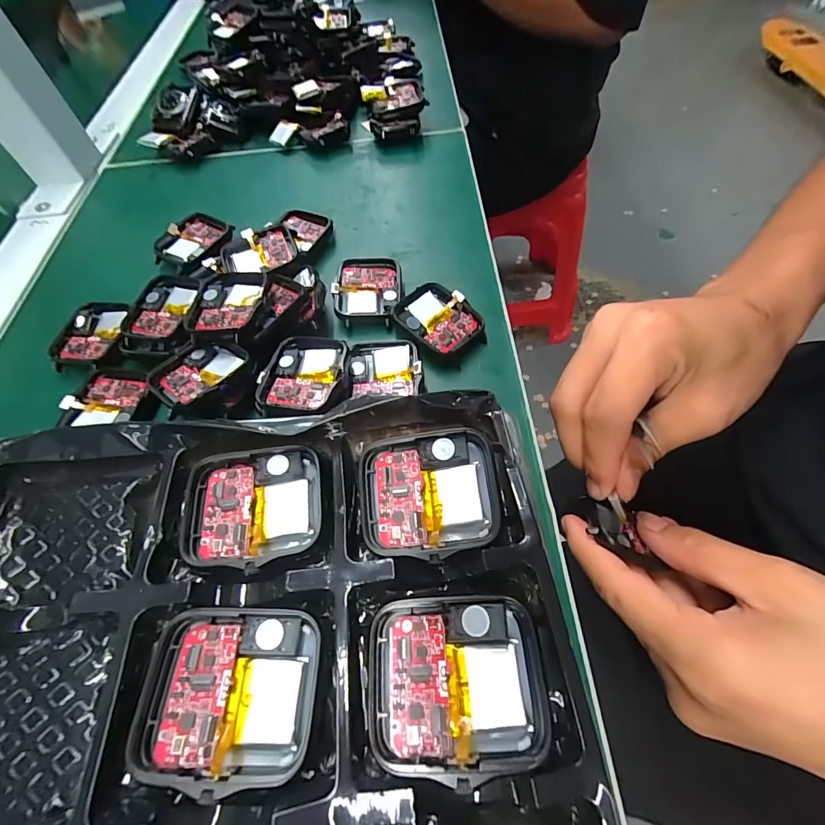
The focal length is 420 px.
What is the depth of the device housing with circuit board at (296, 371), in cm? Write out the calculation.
Endpoints: (257, 381), (346, 381)
True span ≈ 4.2 cm
Span in pixels = 346 - 257 = 89 px
Distance = focal length * true span / span in pixels = 420 * 4.2 / 89 = 19.8 cm
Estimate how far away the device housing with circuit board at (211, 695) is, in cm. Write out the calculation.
Endpoints: (210, 609), (210, 805)
True span ≈ 4.9 cm
Span in pixels = 805 - 609 = 196 px
Distance = focal length * true span / span in pixels = 420 * 4.9 / 196 = 10.5 cm
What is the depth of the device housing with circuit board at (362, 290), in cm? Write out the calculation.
Endpoints: (331, 290), (402, 290)
True span ≈ 4.0 cm
Span in pixels = 402 - 331 = 71 px
Distance = focal length * true span / span in pixels = 420 * 4.0 / 71 = 23.7 cm
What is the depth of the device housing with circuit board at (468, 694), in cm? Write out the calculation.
Endpoints: (457, 597), (457, 793)
True span ≈ 4.8 cm
Span in pixels = 793 - 597 = 196 px
Distance = focal length * true span / span in pixels = 420 * 4.8 / 196 = 10.3 cm
